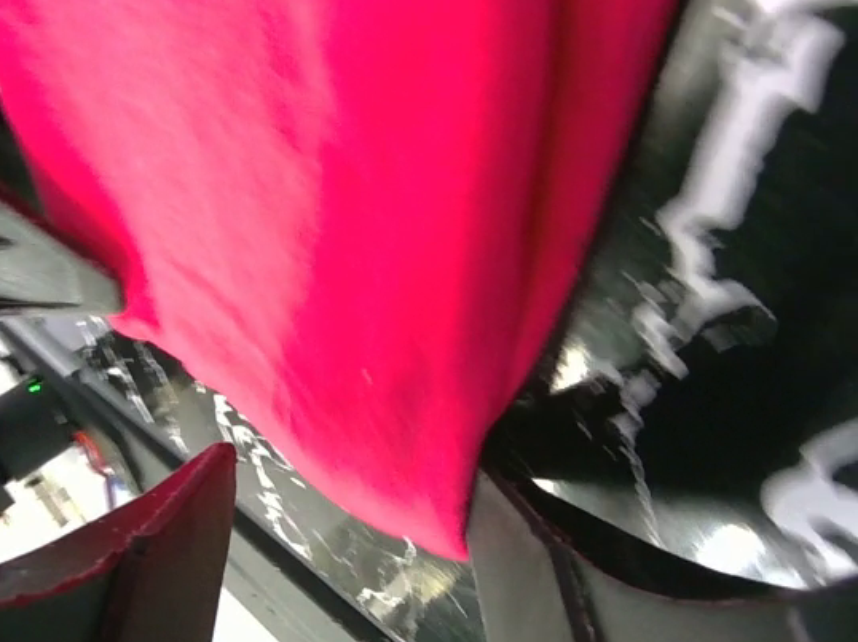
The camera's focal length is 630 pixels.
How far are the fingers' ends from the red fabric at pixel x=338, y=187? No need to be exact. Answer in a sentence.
The separation between the fingertips and the red fabric at pixel x=338, y=187 measures 3 in.
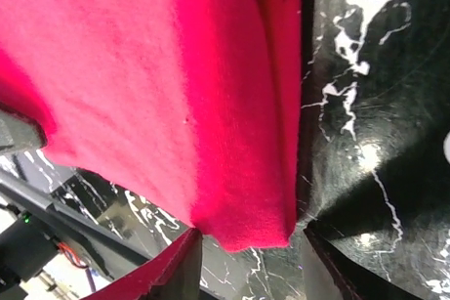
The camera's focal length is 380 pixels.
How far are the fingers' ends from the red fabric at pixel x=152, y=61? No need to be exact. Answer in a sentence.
The separation between the fingertips and the red fabric at pixel x=152, y=61 measures 3 in.
